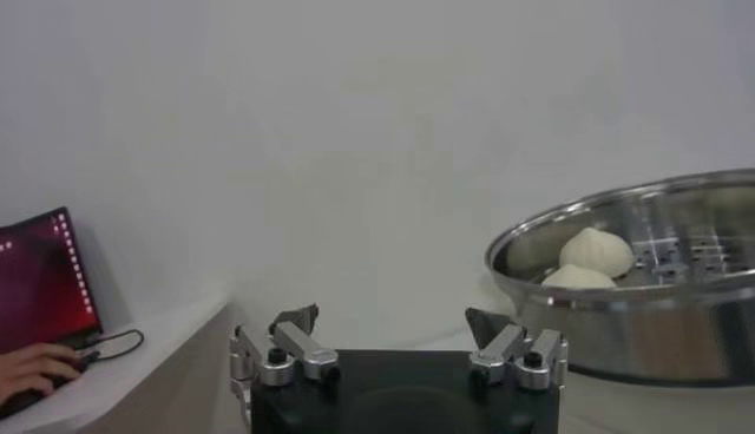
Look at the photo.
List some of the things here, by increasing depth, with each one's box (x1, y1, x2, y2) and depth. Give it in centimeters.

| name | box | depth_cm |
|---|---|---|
| stainless steel steamer pot | [486, 170, 755, 387] | 24.2 |
| white steamed bun | [543, 264, 617, 289] | 36.5 |
| white steamed bun | [559, 228, 635, 277] | 43.2 |
| black laptop | [0, 208, 101, 354] | 71.1 |

